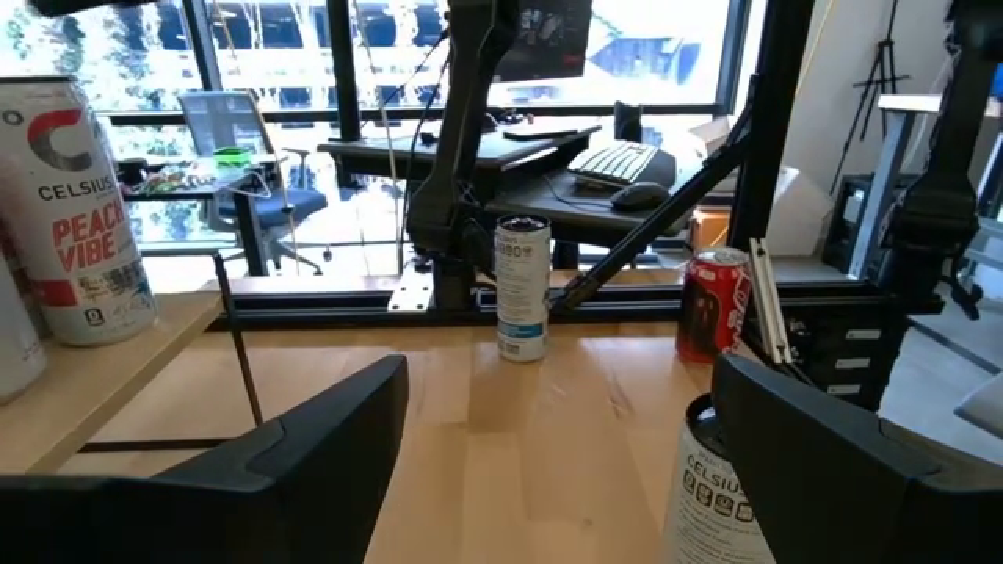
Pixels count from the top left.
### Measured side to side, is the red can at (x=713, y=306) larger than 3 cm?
yep

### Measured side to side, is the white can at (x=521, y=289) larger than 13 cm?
nope

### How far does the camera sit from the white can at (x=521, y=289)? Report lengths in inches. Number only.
20.9

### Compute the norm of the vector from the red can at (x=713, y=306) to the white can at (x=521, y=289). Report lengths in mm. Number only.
200

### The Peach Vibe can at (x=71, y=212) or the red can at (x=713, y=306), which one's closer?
Peach Vibe can

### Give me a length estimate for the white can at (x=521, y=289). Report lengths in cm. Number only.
16.1

